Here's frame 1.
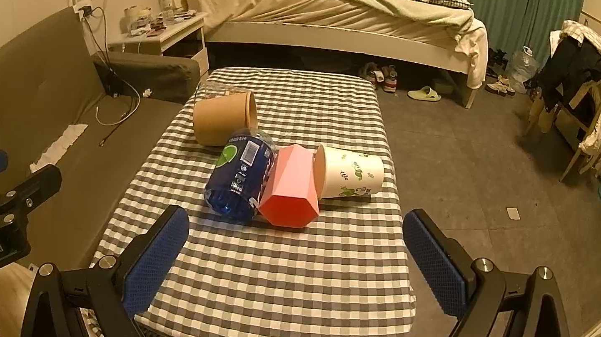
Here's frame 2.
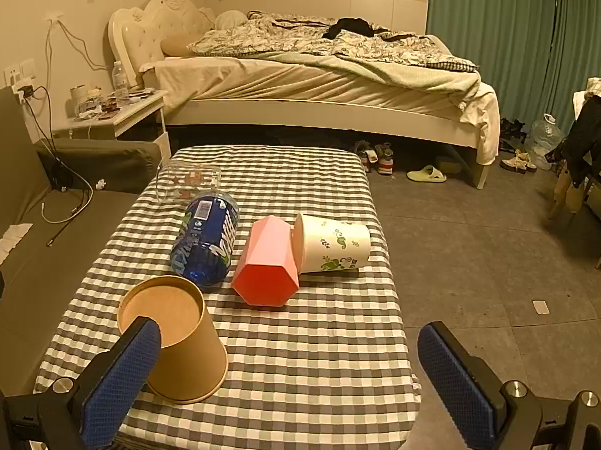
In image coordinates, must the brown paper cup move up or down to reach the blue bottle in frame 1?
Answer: down
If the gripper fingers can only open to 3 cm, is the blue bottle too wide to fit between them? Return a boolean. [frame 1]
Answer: true
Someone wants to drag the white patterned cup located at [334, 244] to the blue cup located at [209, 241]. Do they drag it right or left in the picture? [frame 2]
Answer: left
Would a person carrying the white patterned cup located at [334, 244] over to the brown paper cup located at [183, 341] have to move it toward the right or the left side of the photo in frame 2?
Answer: left
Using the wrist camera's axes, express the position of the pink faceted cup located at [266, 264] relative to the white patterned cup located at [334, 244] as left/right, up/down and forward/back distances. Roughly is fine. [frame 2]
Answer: left: 7 cm, down: 2 cm and back: 4 cm
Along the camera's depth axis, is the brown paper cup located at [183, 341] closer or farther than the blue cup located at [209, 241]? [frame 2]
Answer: closer
